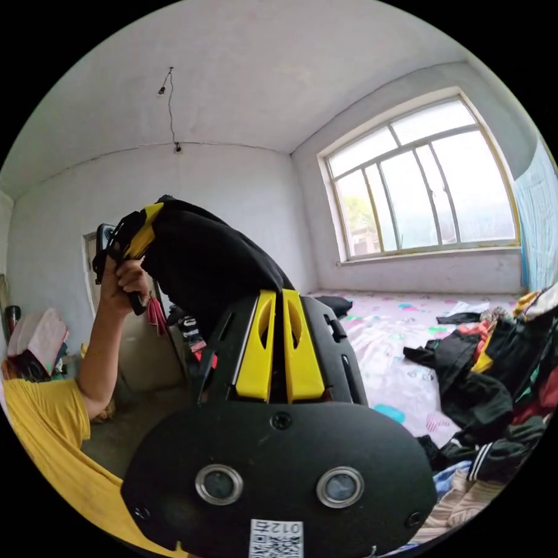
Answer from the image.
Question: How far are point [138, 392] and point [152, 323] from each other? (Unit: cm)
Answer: Around 111.3cm.

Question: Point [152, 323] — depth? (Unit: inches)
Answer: Around 66.2in.

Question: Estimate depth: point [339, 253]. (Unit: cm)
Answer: Around 261.4cm.

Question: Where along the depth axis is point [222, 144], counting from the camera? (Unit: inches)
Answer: Around 85.1in.

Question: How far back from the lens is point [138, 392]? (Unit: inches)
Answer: Around 60.3in.

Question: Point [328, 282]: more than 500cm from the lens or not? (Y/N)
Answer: N.

